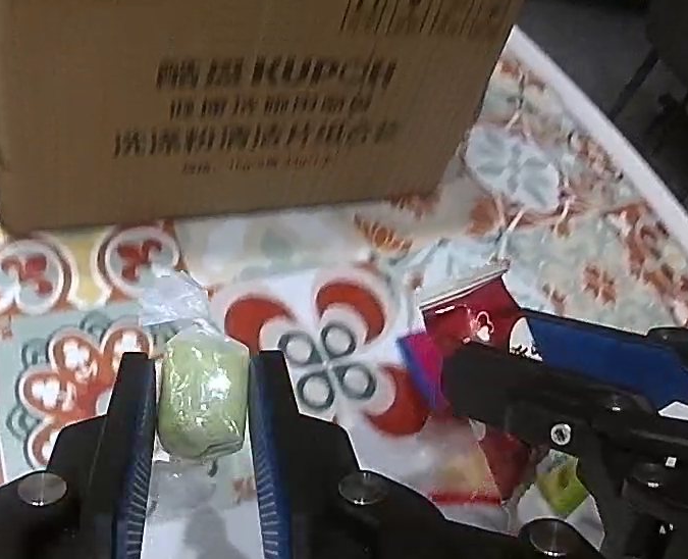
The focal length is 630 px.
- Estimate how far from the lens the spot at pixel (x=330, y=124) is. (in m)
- Depth: 0.275 m.
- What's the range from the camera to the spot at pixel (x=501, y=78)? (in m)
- I'd say 0.475 m.
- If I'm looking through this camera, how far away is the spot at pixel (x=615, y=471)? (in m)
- Estimated at 0.109 m.
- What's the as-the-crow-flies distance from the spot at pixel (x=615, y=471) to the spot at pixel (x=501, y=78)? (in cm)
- Around 42.1 cm, point to point.
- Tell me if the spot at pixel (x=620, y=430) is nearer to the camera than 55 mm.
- No.
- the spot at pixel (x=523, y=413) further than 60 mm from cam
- Yes.
